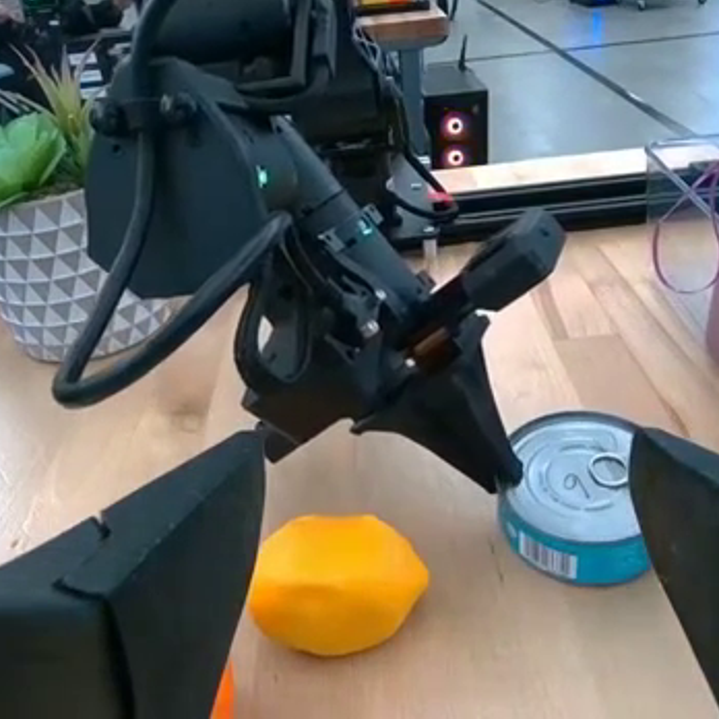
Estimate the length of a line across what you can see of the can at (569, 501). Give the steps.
True size ≈ 8.6 cm
Opposite edges: (560, 414), (578, 583)
Apparent size = √((578 − 560)² + (583 − 414)²) = 170 px
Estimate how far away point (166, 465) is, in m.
0.40
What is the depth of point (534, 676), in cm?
27.5
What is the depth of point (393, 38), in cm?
163.1
